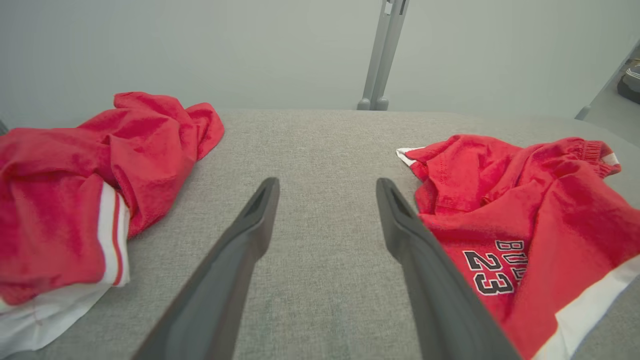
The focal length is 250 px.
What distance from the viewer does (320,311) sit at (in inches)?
6.18

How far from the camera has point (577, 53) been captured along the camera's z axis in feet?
2.27

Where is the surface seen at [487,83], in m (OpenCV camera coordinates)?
(0.507, -0.269, 0.719)

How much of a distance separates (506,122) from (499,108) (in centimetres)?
53.6

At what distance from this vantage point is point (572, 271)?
18.2 centimetres

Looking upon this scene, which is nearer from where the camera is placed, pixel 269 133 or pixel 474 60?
pixel 269 133

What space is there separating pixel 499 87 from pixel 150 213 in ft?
3.03

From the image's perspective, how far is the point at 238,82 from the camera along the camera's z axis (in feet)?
1.96

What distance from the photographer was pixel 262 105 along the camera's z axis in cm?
64.8

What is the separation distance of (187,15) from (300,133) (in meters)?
0.41

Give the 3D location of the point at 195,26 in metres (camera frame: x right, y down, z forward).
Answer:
(-0.262, -0.310, 0.507)

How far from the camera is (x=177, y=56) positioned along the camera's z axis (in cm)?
53.7

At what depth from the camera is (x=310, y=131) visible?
0.31m

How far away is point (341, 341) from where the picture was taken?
147mm

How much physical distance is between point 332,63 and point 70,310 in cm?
62.1

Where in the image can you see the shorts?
(525, 209)

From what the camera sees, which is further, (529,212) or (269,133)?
(269,133)

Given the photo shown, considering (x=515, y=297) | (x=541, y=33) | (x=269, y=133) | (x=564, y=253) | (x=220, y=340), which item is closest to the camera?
(x=220, y=340)
